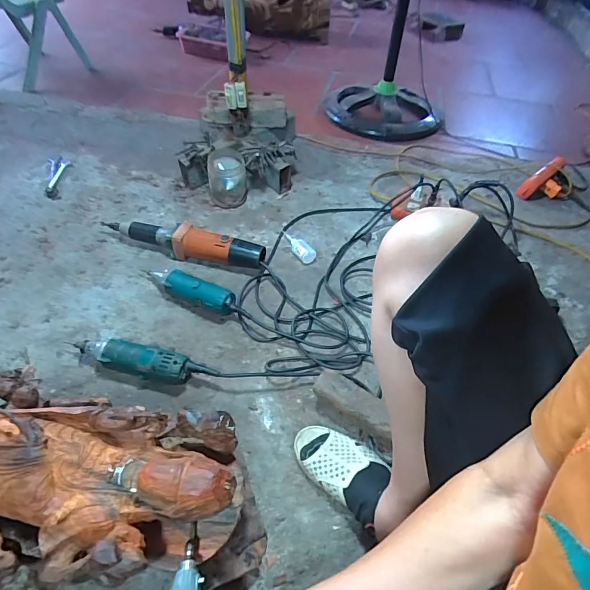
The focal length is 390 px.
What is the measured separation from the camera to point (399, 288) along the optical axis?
13.52 inches

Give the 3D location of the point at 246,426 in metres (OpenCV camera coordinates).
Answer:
(-0.080, 0.218, 0.656)

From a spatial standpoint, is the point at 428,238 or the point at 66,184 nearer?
the point at 428,238

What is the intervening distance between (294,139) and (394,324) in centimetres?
99.5

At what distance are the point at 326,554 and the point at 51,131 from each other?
1.393m

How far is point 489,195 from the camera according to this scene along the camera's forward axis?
3.533 ft

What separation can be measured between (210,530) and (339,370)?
33.2 cm

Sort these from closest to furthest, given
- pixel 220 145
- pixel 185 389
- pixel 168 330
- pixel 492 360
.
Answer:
pixel 492 360 → pixel 185 389 → pixel 168 330 → pixel 220 145

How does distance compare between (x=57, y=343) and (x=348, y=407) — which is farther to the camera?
(x=57, y=343)

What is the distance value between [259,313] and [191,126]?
0.814m

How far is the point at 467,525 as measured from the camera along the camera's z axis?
0.313m

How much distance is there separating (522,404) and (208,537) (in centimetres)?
37.5

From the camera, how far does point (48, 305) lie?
80.5cm

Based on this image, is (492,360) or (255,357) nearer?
(492,360)

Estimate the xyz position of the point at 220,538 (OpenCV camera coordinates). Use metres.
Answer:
(-0.087, 0.286, 0.467)

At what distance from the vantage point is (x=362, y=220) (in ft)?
3.312

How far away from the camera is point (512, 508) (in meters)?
0.302

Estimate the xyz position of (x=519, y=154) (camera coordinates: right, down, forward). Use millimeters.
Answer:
(838, -526, 1431)

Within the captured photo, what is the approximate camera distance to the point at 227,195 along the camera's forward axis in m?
1.042

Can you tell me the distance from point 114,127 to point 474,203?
113.0 cm

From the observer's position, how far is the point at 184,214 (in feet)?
3.375

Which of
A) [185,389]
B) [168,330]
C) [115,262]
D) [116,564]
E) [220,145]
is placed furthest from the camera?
[220,145]

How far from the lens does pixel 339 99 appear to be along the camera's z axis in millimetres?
1543
